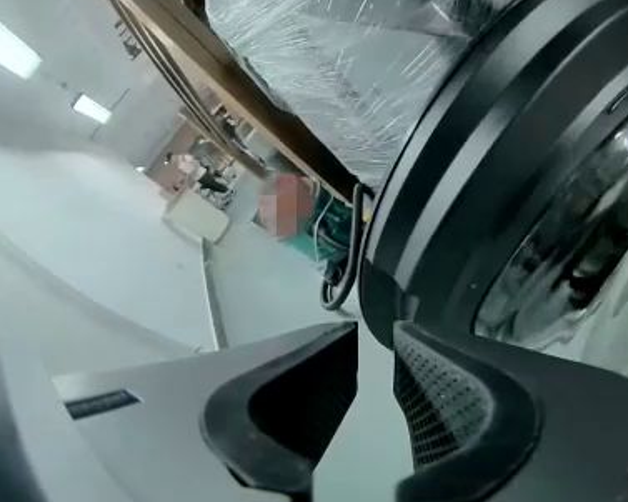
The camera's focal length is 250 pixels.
Tell me the distance from the viewpoint to the surface at x=244, y=7. Use m. Number only.

0.41

Tell me the distance from the viewpoint to the surface at x=194, y=291. Use m. Number only.

2.11

Tell me the distance from the viewpoint to the surface at x=270, y=164. Use m. Number only.

1.54

Tell me the distance from the viewpoint to the surface at x=244, y=329. Use m. Number only.

1.66

Tell me the distance from the viewpoint to the surface at x=363, y=401. Use m. Number only.

0.82

Tell me the distance from the viewpoint to the surface at x=159, y=179. Use m. Number only.

4.44

What distance is the surface at x=169, y=59 from the camera at (m)? Number only.

1.32

